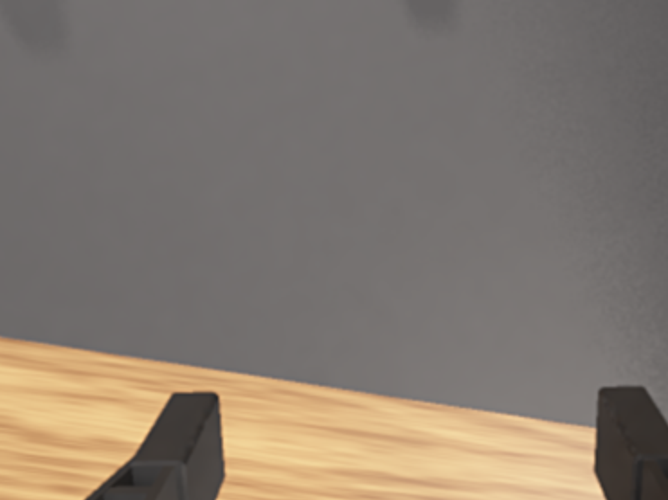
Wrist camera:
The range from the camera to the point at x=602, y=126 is 16 cm.
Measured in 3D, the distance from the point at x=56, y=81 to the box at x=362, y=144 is 7 cm.
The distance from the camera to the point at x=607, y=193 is 17 cm.
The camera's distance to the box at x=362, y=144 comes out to 17 cm.
